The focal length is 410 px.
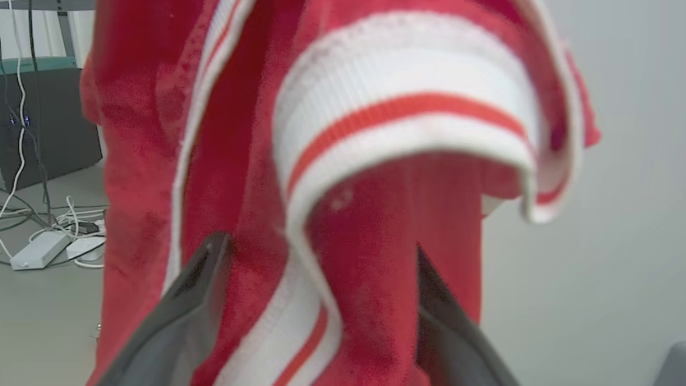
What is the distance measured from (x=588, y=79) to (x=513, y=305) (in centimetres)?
33.3

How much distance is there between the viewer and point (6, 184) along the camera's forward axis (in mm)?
1542

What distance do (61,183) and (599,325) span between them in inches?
81.06

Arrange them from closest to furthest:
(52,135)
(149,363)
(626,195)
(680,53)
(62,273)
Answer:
(149,363)
(680,53)
(626,195)
(62,273)
(52,135)

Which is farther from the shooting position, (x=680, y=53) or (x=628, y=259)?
(x=628, y=259)

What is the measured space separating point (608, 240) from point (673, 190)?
94 mm

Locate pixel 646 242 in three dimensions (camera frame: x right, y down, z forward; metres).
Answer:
(0.394, 0.065, 0.537)

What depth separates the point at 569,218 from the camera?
559 millimetres

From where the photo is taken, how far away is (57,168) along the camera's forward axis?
182.9cm

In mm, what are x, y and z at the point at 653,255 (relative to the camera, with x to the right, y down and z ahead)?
(406, 82, 537)

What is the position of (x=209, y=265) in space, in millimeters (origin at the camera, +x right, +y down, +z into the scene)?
(-31, 17, 89)

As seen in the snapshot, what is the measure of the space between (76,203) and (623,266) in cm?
177.5

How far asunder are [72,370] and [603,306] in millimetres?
935

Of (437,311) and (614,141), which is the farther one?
(614,141)

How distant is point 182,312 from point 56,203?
6.038 ft

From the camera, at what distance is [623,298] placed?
22.30 inches

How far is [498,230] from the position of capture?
23.51 inches

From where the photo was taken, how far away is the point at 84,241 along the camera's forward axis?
1176mm

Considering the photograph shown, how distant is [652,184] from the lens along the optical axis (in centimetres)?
51.5

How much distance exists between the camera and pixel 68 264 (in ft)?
3.58

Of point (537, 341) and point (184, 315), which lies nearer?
point (184, 315)

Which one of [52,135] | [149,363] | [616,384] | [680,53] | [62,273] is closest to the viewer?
[149,363]

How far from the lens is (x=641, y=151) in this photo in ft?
1.67
